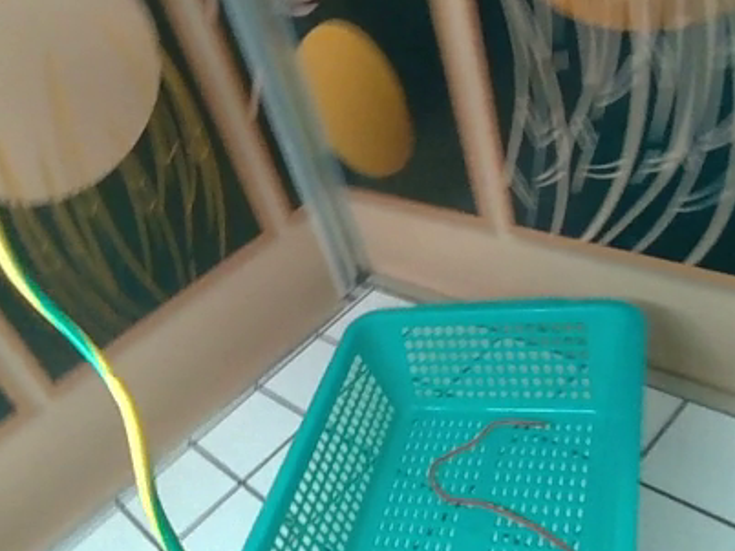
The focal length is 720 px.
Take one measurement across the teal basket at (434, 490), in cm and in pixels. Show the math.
Real size ≈ 25.8 cm
Opposite edges: (283, 465), (635, 525)
Size in the image = √((635 − 283)² + (525 − 465)²) = 357 px
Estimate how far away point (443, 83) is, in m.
0.669
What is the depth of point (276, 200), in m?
0.888
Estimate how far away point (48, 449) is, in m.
0.792
